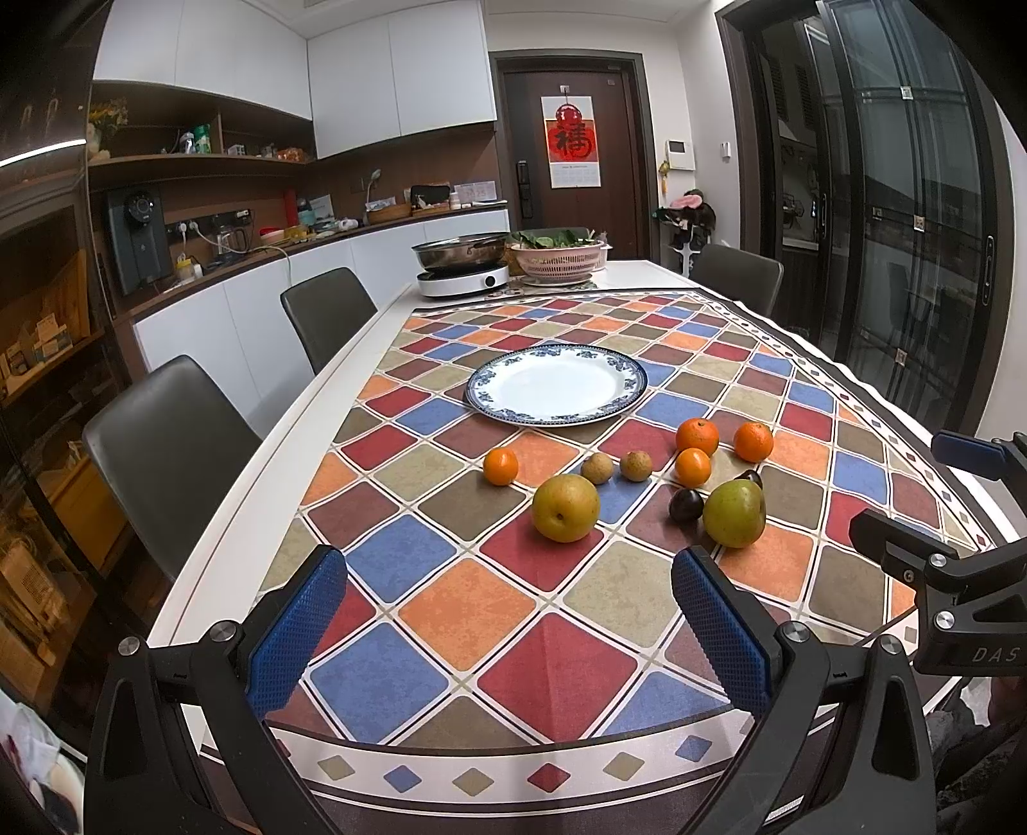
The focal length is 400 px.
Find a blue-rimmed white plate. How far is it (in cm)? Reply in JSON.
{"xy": [626, 392], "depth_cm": 43.1}
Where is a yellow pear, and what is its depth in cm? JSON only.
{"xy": [565, 508], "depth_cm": 25.5}
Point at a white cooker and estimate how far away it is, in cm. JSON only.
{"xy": [463, 284], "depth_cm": 92.8}
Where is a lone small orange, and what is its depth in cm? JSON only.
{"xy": [501, 466], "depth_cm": 32.7}
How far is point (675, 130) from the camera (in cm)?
178.9
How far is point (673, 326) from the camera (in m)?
0.64
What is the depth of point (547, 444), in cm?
38.4
